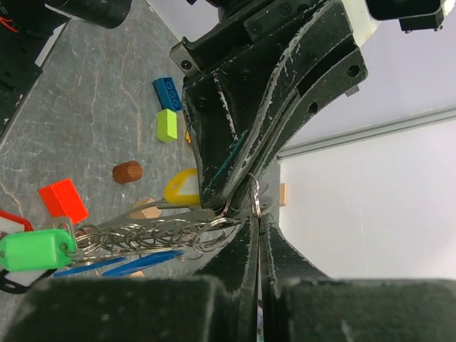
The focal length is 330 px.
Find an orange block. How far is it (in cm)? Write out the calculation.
Pixel: (59, 195)
Edges: (48, 211), (78, 195)
Size in pixels = sqrt((78 - 48)**2 + (211 - 195)**2) = 34 px
Real size ~ 3.7 cm
Distance from the camera = focal length * real size / size in pixels = 330 * 3.7 / 34 = 35.9 cm
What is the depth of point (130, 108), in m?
0.52
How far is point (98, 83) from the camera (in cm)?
46.9
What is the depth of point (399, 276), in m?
0.78
